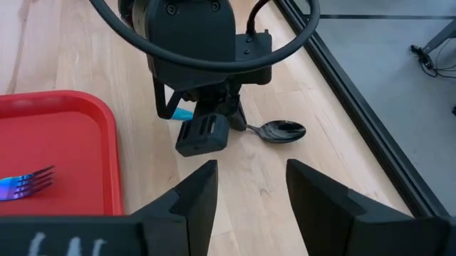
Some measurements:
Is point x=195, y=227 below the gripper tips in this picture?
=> Yes.
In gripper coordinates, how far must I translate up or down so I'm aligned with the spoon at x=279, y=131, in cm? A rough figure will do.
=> The gripper should go 6 centimeters down.
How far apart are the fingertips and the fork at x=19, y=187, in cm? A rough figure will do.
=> 26 centimeters, roughly.
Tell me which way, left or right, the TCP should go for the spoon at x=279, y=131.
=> That's right.
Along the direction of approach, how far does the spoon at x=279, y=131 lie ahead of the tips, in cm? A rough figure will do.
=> Roughly 21 centimeters ahead of the tips.
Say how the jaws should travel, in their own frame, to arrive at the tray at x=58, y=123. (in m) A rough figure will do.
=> Shift 0.23 meters to the left, 0.04 meters down and 0.17 meters forward.
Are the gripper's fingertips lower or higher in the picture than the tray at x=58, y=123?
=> In the picture, the gripper's fingertips appear lower than the tray at x=58, y=123.
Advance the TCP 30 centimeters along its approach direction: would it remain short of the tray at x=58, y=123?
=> No.
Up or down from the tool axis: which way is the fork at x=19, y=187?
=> Shift down.
